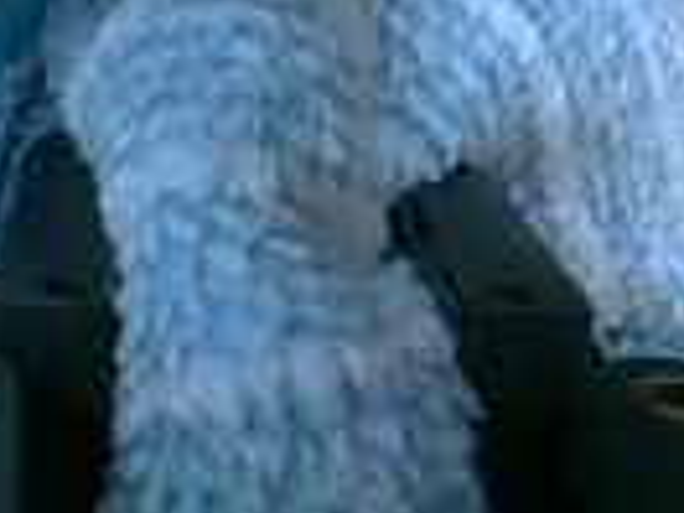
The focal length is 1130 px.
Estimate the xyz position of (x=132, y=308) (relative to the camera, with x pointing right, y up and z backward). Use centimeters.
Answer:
(-1.5, -0.4, -7.7)

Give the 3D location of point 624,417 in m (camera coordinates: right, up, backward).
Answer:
(0.017, -0.010, -0.076)

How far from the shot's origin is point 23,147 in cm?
9.9

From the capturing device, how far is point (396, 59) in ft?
0.32

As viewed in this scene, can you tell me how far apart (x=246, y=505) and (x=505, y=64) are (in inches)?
1.88

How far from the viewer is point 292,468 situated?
0.238ft

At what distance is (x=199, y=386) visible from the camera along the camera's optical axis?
0.07 metres

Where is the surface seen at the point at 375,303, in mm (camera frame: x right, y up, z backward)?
(2, -3, -81)

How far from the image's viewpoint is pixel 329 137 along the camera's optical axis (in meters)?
0.08

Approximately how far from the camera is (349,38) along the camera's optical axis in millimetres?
89

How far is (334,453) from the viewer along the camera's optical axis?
7.4 centimetres

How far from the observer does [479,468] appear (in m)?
0.08

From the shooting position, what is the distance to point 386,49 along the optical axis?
0.10 metres
